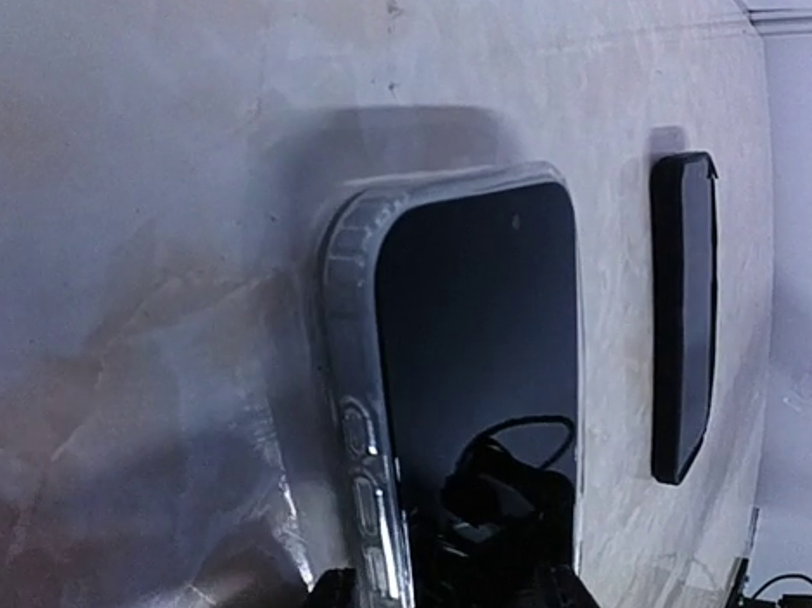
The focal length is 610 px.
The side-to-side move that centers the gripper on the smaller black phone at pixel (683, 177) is 0.097 m right.
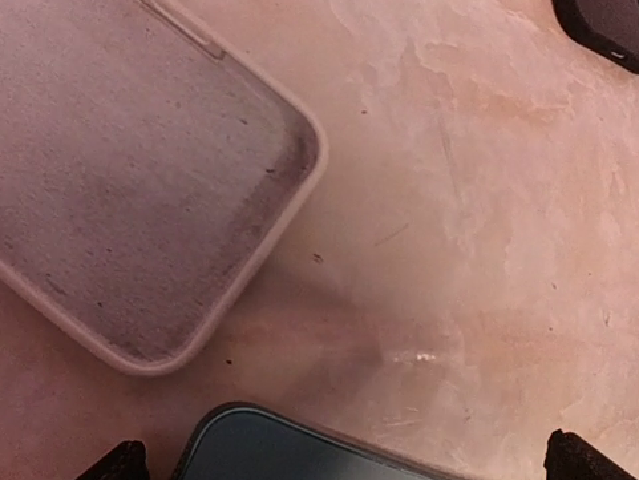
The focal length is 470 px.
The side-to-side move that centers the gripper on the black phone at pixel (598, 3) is 0.121 m right.
